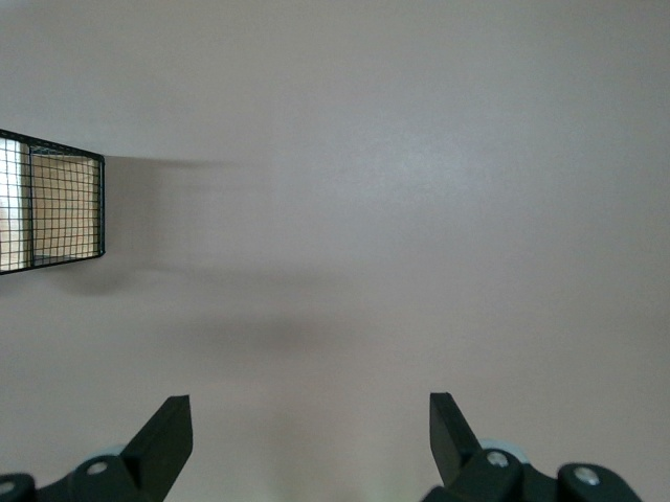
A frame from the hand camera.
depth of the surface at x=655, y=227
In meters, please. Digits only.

0.606

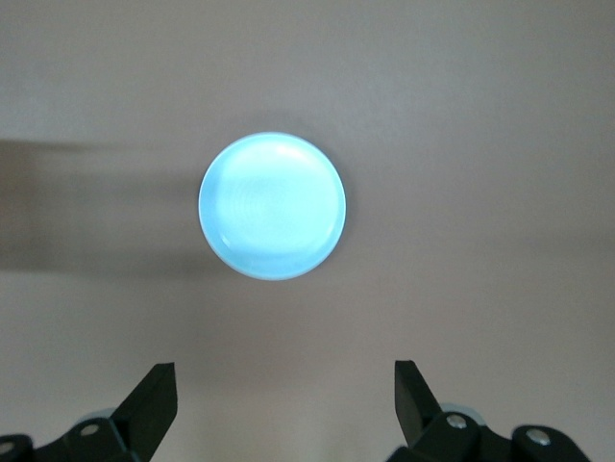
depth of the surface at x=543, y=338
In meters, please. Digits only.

0.535

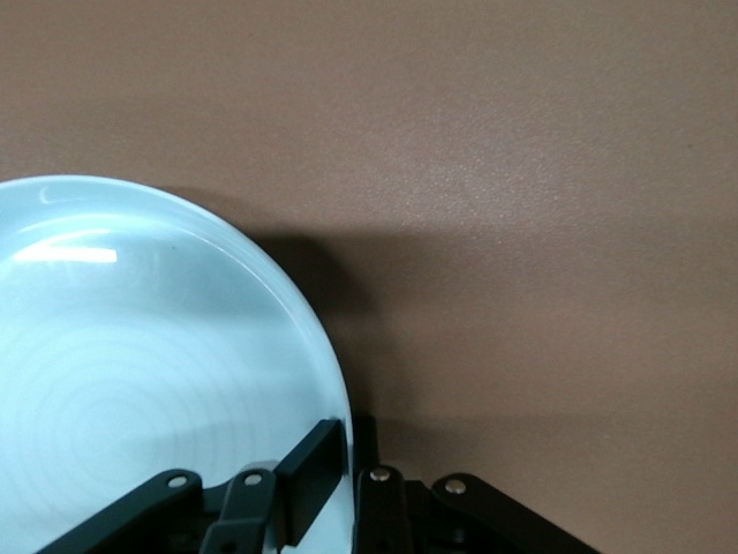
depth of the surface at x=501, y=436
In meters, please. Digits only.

0.159

